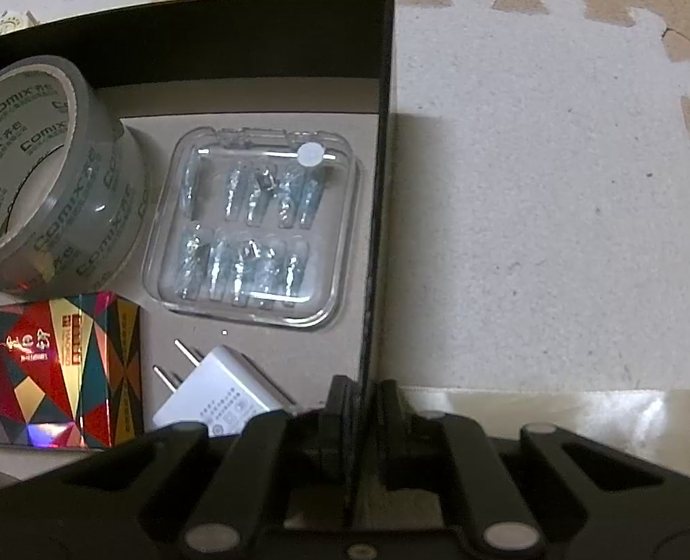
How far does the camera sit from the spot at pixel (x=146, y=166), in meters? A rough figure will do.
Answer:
0.20 m
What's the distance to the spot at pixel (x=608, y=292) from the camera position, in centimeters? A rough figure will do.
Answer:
17 cm
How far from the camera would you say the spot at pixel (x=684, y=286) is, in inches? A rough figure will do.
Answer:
6 in
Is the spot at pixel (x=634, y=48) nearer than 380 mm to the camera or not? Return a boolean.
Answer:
true
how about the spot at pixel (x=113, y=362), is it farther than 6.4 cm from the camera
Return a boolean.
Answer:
true
